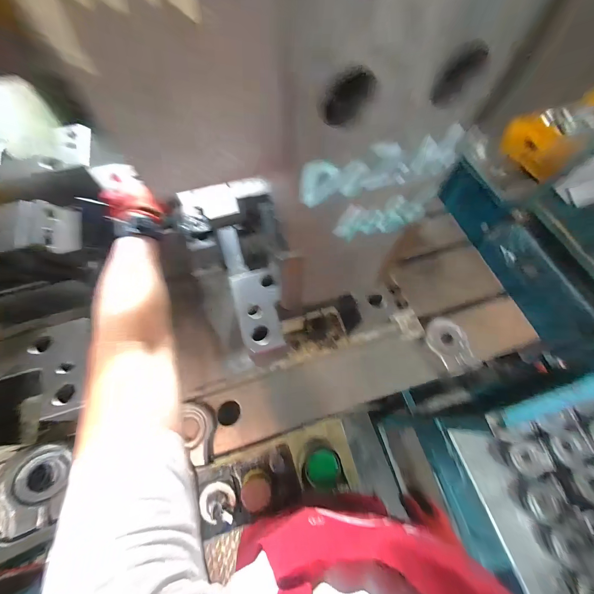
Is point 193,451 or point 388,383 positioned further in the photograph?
point 388,383

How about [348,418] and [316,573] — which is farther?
[348,418]

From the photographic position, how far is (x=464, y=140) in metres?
1.61

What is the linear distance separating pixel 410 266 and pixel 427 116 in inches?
23.57

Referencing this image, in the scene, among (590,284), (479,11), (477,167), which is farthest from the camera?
(477,167)

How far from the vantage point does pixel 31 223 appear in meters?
0.40

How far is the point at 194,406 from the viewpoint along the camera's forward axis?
1.691 feet

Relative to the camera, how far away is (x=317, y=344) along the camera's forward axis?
56.9 centimetres

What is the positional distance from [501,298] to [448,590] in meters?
0.64

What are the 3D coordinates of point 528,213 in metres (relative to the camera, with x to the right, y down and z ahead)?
(1.117, -0.405, 1.261)

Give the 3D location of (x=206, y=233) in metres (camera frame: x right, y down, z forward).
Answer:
(-0.173, -0.122, 0.501)

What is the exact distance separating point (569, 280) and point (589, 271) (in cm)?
8.0

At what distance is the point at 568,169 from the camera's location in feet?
3.65

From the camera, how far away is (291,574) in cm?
19.3

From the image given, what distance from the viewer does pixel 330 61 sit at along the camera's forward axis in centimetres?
8.6

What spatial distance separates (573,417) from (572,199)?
88.9 centimetres

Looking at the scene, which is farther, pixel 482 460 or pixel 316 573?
pixel 482 460

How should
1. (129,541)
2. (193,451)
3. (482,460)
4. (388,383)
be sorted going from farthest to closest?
(482,460) > (388,383) > (193,451) > (129,541)

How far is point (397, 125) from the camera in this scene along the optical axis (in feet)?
0.38

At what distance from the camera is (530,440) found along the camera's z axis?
31.91 inches

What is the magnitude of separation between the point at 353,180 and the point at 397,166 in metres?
0.03

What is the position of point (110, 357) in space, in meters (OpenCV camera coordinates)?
(-0.168, 0.055, 0.235)

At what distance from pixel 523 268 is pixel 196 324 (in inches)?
64.92
